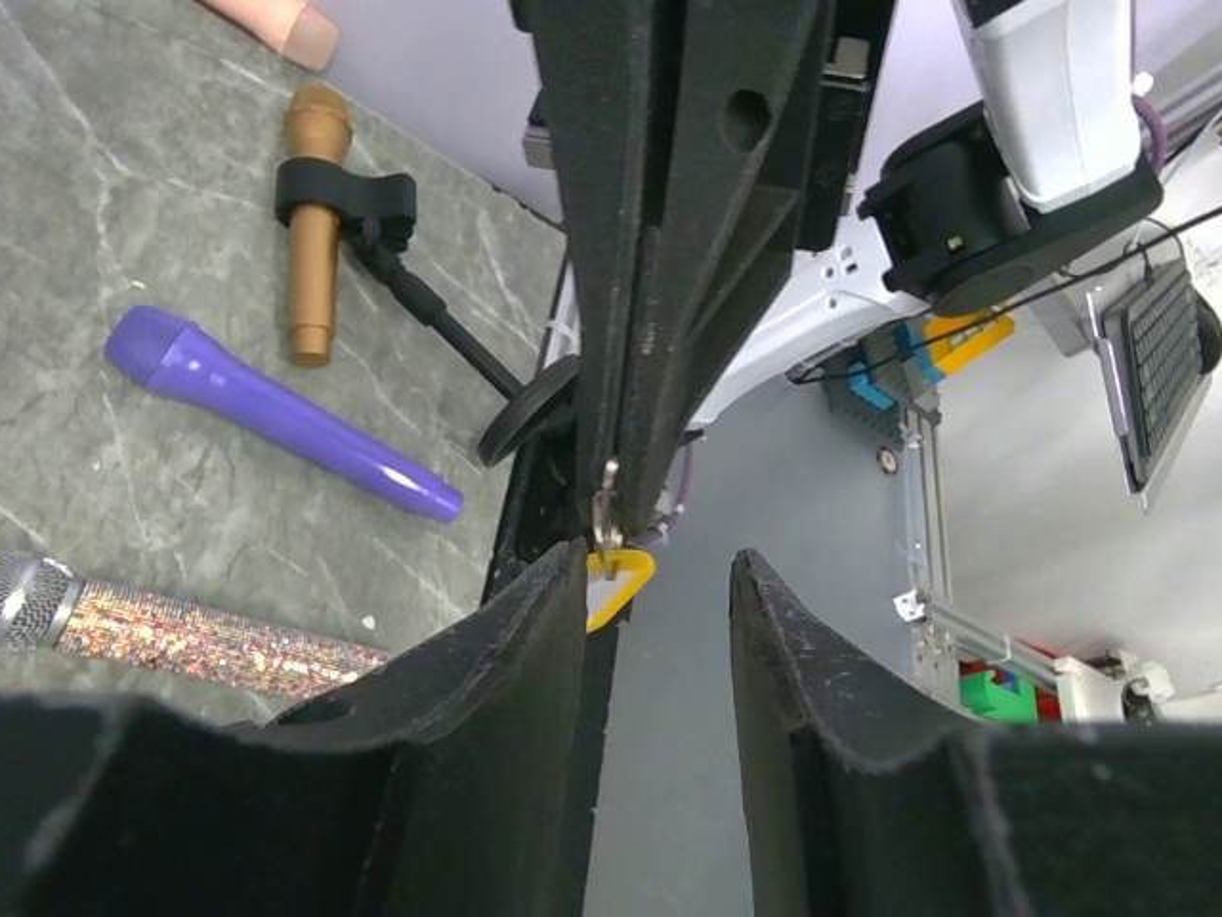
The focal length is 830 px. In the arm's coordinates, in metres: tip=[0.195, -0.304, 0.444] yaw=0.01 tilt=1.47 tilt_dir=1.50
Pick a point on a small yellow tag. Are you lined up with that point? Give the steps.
Small yellow tag: pixel (617, 583)
Where the gripper would land, going straight down: (191, 827)
Error right in the image ~ 0.006 m
Error up in the image ~ 0.006 m
Image right, in the arm's axes = (cos(yaw), sin(yaw)) = (cos(0.01), sin(0.01)) = (1.000, 0.010)
Image up, in the arm's axes = (-sin(yaw), cos(yaw)) = (-0.010, 1.000)
Move = error right * image right + error up * image up = 0.006 * (1.000, 0.010) + 0.006 * (-0.010, 1.000) = (0.006, 0.006) m
Goal = tip + move = (0.195, -0.304) + (0.006, 0.006) = (0.201, -0.298) m
Distance to move = sqrt(0.006**2 + 0.006**2) = 0.008 m
Lined up (within 0.02 m)? 0.008 < 0.02, so yes
